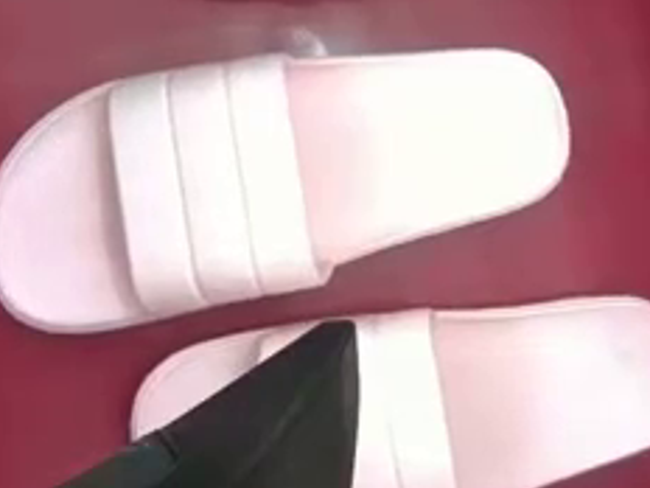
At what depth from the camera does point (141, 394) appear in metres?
0.396

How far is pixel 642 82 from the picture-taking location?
0.456 metres

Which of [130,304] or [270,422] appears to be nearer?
[270,422]

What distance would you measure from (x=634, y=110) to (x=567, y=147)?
0.061m

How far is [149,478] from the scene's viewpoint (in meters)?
0.071

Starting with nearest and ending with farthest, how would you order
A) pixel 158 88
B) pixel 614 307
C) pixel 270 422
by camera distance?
1. pixel 270 422
2. pixel 158 88
3. pixel 614 307

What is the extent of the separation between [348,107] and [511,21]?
107 millimetres

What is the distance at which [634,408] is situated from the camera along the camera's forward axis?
41.7 cm

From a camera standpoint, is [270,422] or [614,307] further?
[614,307]

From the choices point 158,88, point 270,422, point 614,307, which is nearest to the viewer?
point 270,422

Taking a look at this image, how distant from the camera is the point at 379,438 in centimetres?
37.5

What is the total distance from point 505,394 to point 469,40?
172 millimetres

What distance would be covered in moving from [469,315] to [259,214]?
0.115m

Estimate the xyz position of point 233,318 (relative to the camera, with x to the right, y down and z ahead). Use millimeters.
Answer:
(-38, 32, 421)

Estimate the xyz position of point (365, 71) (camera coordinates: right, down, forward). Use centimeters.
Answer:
(1.9, -7.7, 40.8)

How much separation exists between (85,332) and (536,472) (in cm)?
20.6

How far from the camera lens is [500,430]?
0.404m

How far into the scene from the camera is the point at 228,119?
367mm

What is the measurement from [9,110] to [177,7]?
8.4 centimetres

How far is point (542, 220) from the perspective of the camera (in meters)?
0.447

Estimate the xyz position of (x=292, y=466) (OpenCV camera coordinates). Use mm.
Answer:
(-2, 19, 81)

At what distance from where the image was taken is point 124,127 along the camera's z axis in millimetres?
367

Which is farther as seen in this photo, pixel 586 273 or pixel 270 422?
pixel 586 273
